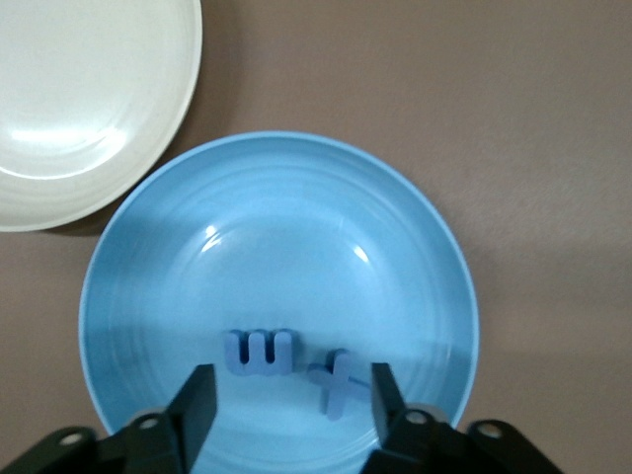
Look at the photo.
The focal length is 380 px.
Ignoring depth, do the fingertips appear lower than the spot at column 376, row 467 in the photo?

No.

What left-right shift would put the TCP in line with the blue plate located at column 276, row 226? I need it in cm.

Left: 1.1 centimetres.

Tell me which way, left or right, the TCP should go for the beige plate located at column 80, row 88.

Left.

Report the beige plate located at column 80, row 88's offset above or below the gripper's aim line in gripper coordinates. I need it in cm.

Up: 13.7 centimetres.

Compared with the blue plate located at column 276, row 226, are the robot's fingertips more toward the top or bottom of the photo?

Bottom.

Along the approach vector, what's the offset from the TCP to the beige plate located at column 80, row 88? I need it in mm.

Approximately 65 millimetres.

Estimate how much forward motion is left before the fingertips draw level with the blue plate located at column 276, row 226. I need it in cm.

Approximately 5.0 centimetres.

